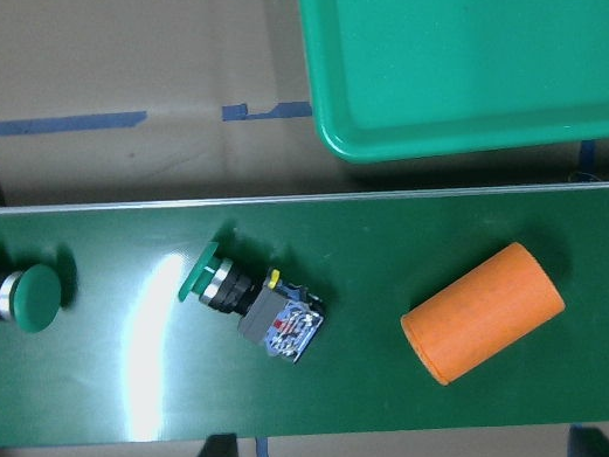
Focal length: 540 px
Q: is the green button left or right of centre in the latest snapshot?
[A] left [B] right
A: [A]
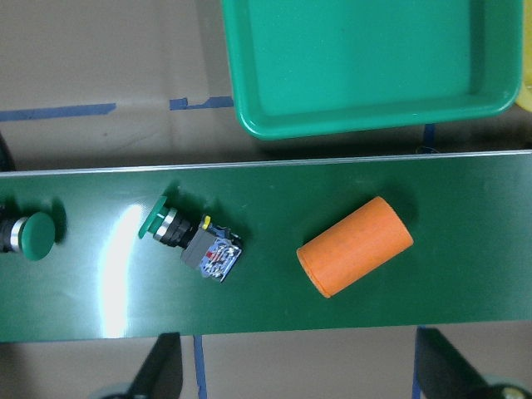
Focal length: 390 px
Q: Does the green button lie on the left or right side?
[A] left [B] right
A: [A]
